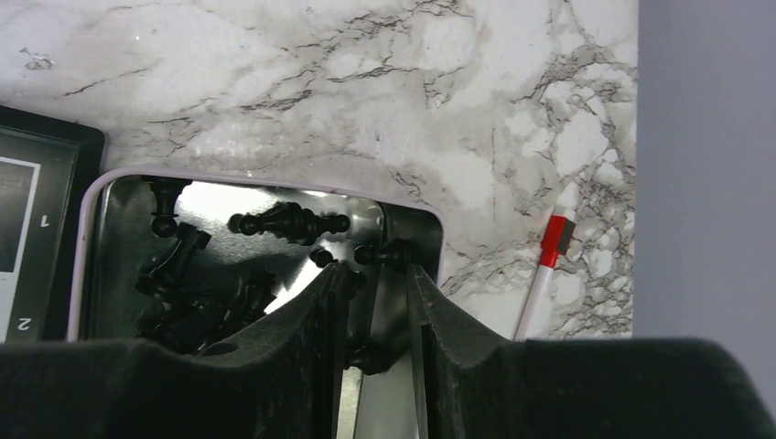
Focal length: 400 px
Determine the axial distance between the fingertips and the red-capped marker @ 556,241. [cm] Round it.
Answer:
7 cm in the pointing direction.
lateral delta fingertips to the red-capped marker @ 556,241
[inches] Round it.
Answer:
Roughly 4 in right.
